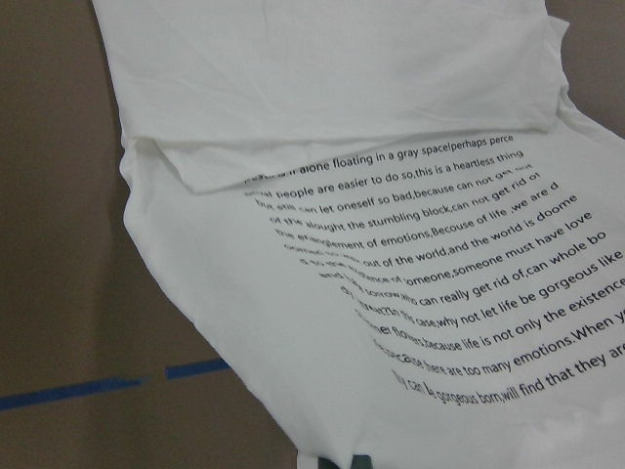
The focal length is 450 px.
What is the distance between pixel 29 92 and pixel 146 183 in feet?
0.392

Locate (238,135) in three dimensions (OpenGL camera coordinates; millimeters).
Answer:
(-60, 83, -368)

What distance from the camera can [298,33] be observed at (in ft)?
1.337

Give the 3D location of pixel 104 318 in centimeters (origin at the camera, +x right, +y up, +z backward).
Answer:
(-17.1, -6.6, -37.1)

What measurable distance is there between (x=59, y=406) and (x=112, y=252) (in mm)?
128

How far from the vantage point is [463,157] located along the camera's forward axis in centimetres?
42.8

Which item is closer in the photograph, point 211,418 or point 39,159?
point 39,159

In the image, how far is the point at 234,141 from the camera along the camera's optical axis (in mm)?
366

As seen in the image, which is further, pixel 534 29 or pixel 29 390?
pixel 534 29

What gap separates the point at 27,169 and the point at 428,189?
332 millimetres

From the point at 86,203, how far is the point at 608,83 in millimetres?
591

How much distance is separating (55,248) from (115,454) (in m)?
0.174

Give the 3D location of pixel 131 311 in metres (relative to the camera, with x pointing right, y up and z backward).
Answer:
(-0.151, -0.061, -0.377)

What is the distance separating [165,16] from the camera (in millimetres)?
382

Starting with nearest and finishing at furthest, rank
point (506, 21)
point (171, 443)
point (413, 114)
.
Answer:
point (171, 443) < point (413, 114) < point (506, 21)

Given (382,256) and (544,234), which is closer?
(382,256)

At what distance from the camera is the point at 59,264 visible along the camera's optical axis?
36.3cm

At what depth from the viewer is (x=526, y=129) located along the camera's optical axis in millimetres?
486

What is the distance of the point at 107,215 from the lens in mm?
372

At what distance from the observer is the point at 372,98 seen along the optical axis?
0.414 meters

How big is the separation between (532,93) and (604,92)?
0.392 ft

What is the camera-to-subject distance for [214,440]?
15.30 inches

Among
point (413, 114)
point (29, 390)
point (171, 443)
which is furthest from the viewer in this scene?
point (413, 114)
